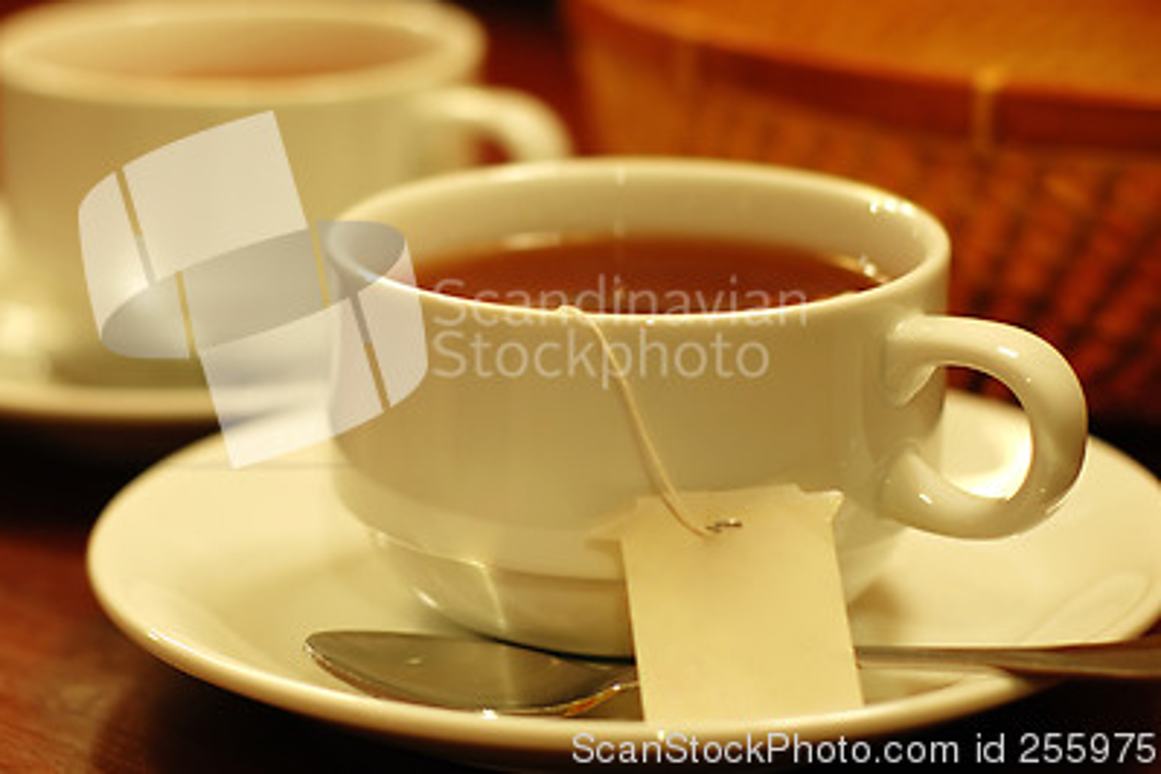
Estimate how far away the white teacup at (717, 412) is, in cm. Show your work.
Endpoints: (332, 440), (1089, 435)
Actual span: about 11.1 cm
Span in pixels = sqrt((1089 - 332)^2 + (440 - 435)^2) = 757 px
Focal length: about 3700 px
Depth = focal length * actual span / span in pixels = 3700 * 11.1 / 757 = 54.3 cm
